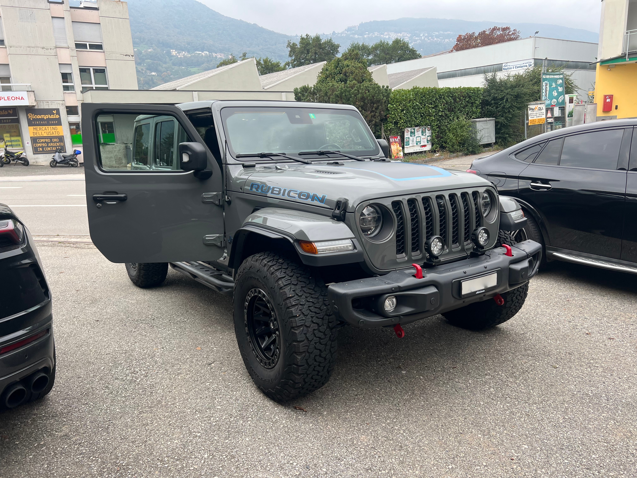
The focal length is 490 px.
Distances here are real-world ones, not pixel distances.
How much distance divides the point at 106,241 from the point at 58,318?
4.54ft

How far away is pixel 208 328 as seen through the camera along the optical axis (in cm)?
430

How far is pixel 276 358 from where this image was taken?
120 inches

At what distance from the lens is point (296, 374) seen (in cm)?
286

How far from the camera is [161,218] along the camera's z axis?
12.4ft

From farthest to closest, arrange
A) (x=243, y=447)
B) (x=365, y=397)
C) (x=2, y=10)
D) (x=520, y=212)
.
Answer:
1. (x=2, y=10)
2. (x=520, y=212)
3. (x=365, y=397)
4. (x=243, y=447)

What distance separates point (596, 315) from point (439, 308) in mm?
2343

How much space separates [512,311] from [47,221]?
929 cm

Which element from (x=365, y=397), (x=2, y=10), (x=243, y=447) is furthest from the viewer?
(x=2, y=10)

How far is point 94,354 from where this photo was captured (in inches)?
151

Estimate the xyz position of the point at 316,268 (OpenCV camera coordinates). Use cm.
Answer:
(-1, 18, 304)

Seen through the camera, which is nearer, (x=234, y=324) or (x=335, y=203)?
(x=335, y=203)

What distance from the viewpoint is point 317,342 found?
9.27 feet

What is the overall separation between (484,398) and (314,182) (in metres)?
1.75

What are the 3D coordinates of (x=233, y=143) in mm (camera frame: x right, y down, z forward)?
(-683, -770, 3949)

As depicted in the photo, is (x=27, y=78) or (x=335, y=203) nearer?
(x=335, y=203)

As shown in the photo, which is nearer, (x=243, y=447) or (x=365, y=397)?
(x=243, y=447)

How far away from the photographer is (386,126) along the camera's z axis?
1952 cm

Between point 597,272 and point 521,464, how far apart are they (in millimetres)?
3900

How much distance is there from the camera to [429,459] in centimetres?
253

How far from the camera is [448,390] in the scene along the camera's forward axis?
3205 millimetres

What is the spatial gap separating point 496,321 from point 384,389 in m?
1.28

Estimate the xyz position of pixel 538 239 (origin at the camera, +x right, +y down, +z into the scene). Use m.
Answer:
(2.36, 0.01, 5.24)
